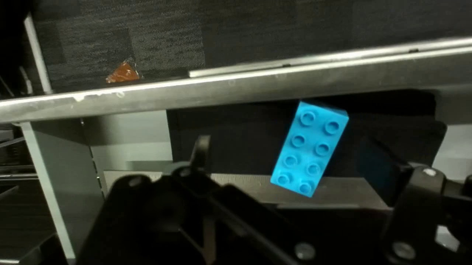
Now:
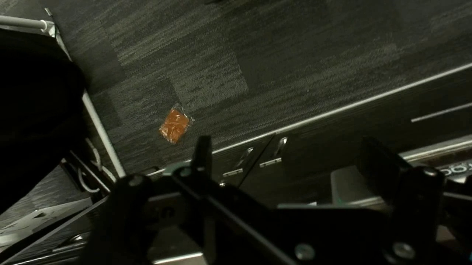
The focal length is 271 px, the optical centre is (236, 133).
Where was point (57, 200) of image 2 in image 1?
out of view
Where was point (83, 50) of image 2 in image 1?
out of view
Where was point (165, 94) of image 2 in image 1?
[120, 44]
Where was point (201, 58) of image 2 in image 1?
[166, 19]
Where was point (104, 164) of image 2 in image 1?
hidden
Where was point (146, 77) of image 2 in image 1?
[103, 20]
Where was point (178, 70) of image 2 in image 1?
[139, 23]
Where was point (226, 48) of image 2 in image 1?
[193, 17]
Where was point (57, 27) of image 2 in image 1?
out of view
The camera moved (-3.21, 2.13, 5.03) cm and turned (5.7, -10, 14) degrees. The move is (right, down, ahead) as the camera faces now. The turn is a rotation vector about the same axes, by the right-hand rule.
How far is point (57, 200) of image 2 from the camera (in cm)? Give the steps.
Same point in image 1: out of view, so can't triangulate
Depth by eye ~ 147.4 cm
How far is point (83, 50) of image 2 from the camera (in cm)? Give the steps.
Same point in image 1: out of view, so can't triangulate
Depth by eye ~ 128.3 cm
